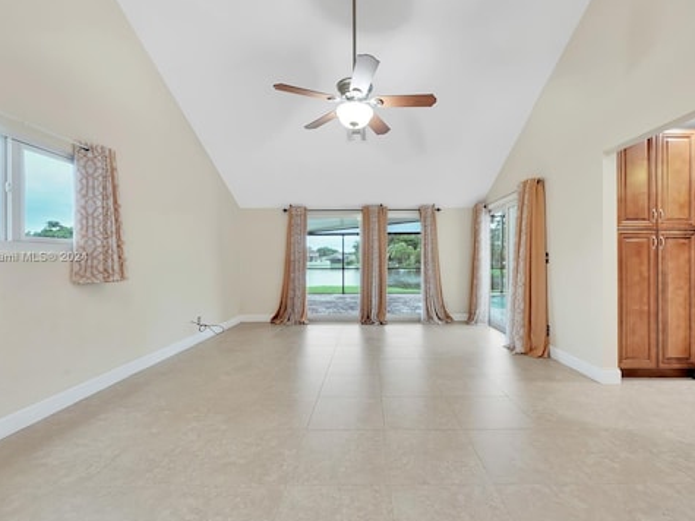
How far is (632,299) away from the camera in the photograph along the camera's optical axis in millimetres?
3179

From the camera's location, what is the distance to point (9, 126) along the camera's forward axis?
8.22 ft

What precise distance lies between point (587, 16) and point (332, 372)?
13.3 feet

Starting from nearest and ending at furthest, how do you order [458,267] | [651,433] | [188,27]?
[651,433] → [188,27] → [458,267]

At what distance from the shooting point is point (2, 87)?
2.44 metres

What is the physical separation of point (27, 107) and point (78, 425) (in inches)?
86.7

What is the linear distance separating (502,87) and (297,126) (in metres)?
2.49

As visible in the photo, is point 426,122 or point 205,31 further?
point 426,122

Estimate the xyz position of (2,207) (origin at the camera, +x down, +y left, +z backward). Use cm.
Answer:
(-36, 229, -255)

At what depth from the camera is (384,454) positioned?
6.67ft

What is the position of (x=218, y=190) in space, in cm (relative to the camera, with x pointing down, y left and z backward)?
(-106, 194, -561)

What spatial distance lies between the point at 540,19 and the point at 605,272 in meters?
2.39

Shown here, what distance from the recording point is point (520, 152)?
4556 mm

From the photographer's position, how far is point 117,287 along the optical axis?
3442 millimetres

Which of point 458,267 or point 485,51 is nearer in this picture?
point 485,51

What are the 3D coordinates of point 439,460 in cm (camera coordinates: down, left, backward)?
(110, -51, -195)

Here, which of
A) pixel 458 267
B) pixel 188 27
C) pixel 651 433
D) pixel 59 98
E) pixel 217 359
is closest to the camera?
pixel 651 433

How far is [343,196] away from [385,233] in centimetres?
96

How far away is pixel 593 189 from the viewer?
3093 millimetres

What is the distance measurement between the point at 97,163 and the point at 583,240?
4.34 meters

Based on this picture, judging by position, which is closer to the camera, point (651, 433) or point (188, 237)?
point (651, 433)

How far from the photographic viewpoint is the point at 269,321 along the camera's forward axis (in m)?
6.54

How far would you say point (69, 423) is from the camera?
2.58 metres
